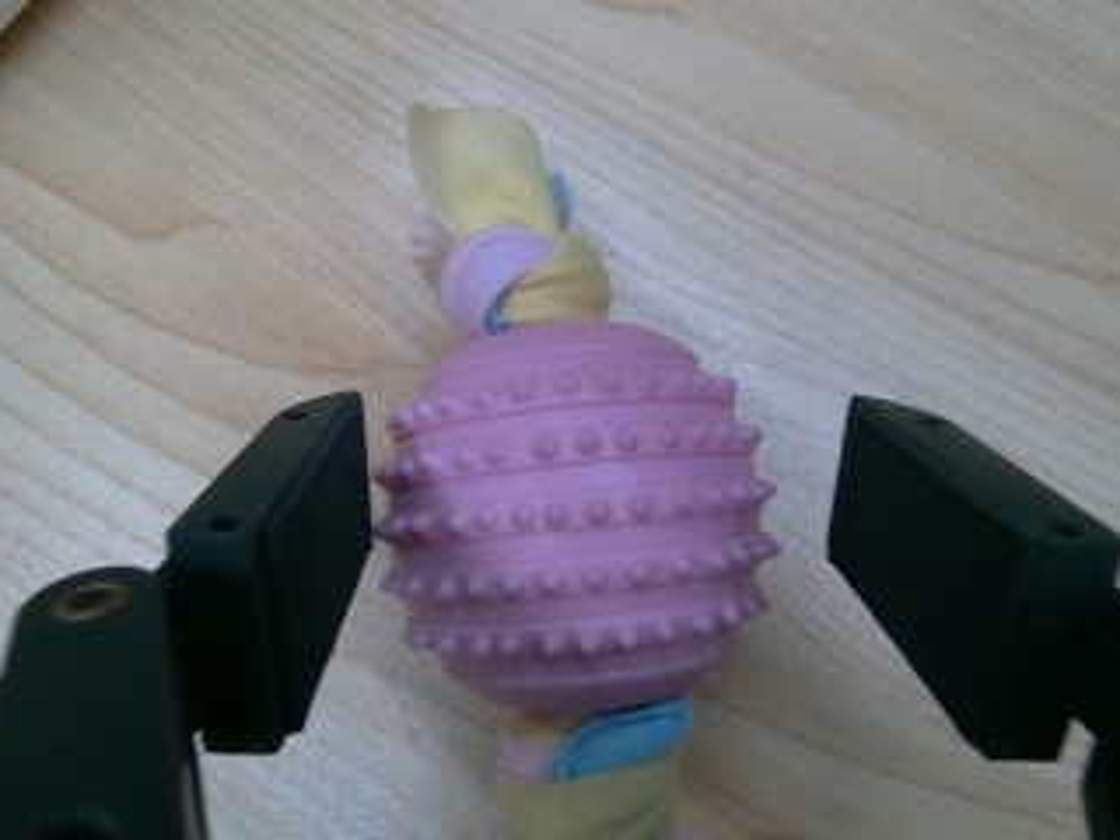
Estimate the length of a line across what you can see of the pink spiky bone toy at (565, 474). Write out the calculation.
Physical span ≈ 4.6 cm
Endpoints: (376, 474), (754, 474)
Span in pixels = 754 - 376 = 378 px
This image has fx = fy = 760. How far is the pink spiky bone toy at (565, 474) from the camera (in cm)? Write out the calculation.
Depth = focal length · physical span / span in pixels = 760 · 4.6 / 378 = 9.2 cm
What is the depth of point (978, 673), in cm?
7.5
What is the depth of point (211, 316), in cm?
15.1
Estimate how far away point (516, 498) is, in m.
0.09
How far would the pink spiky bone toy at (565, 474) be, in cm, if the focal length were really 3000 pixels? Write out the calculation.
Depth = focal length · physical span / span in pixels = 3000 · 4.6 / 378 = 36.5 cm
